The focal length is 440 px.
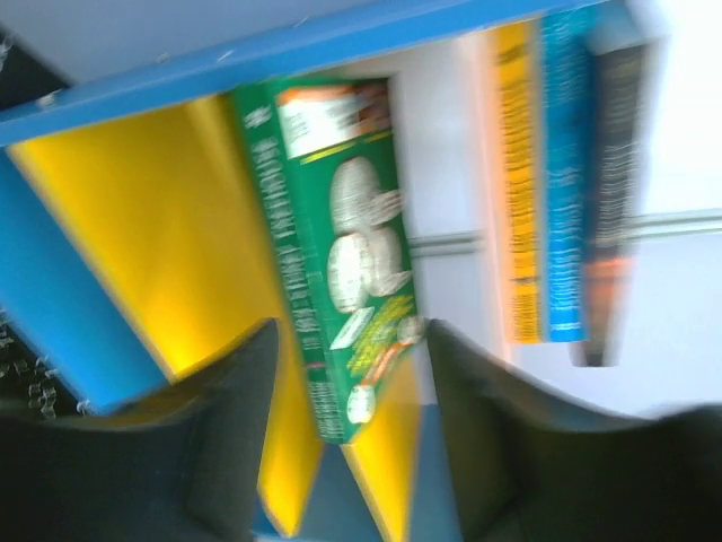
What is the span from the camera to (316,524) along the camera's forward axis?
0.53 meters

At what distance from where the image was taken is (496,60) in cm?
20.0

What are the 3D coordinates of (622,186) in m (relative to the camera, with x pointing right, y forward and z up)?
(0.125, 0.211, 0.043)

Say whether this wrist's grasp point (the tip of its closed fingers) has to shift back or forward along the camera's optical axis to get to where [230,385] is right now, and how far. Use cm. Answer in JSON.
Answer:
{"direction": "back", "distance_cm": 5.6}

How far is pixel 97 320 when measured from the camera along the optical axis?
0.45m

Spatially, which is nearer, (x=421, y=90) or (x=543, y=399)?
(x=543, y=399)

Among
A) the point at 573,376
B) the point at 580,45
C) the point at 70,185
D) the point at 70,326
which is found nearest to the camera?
the point at 580,45

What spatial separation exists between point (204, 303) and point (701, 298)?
692 millimetres

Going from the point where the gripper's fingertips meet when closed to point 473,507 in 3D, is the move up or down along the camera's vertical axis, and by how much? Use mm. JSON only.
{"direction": "down", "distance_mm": 32}

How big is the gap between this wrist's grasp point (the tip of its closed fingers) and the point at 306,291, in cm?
9.2

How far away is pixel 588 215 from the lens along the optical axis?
0.23 meters

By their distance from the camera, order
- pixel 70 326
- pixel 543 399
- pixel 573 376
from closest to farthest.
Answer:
1. pixel 543 399
2. pixel 70 326
3. pixel 573 376

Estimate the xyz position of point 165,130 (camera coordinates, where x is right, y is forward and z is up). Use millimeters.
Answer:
(-170, 376, 125)

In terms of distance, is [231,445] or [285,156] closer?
[231,445]

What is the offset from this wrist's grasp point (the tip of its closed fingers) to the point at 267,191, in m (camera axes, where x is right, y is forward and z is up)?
(-0.044, 0.063, 0.060)

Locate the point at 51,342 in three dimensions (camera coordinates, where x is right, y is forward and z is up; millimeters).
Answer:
(-287, 400, -62)

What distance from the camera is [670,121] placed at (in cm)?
55.7

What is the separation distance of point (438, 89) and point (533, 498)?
1.993 ft

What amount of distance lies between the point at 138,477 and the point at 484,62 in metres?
0.21

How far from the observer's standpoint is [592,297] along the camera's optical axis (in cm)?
25.9

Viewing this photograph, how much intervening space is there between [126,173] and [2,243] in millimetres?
137

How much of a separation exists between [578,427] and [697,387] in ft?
2.46

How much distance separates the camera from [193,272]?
39.7cm

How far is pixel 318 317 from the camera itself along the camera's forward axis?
241 millimetres

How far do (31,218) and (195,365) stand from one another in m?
0.20

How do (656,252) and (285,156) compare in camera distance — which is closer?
(285,156)

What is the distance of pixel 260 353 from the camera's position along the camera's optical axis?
11.9cm
